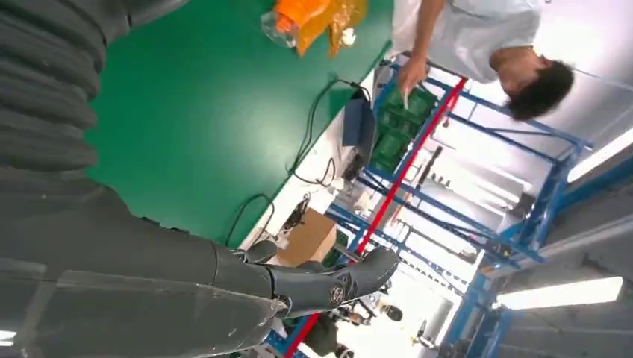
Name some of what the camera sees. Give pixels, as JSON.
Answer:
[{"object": "seated person", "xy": [478, 38]}]

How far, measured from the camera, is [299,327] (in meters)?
2.060

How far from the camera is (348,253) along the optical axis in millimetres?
2239

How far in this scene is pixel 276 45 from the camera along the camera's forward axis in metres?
0.543

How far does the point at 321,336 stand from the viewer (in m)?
2.860

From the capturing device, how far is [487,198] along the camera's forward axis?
4.779m

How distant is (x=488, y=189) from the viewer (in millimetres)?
4765

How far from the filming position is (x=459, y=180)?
16.092ft
